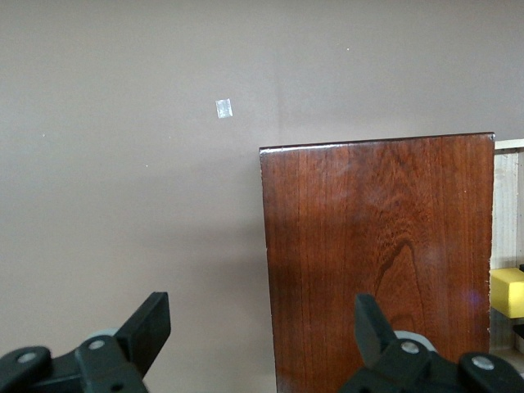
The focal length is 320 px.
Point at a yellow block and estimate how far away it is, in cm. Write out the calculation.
Location: (506, 296)
Endpoints: (507, 268), (507, 316)
Span in pixels = 316 - 268 = 48 px
Physical span ≈ 6.8 cm
Depth = focal length × physical span / span in pixels = 320 × 6.8 / 48 = 45.3 cm
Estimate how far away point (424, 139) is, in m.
0.34
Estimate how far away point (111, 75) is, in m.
0.53
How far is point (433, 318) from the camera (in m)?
0.37
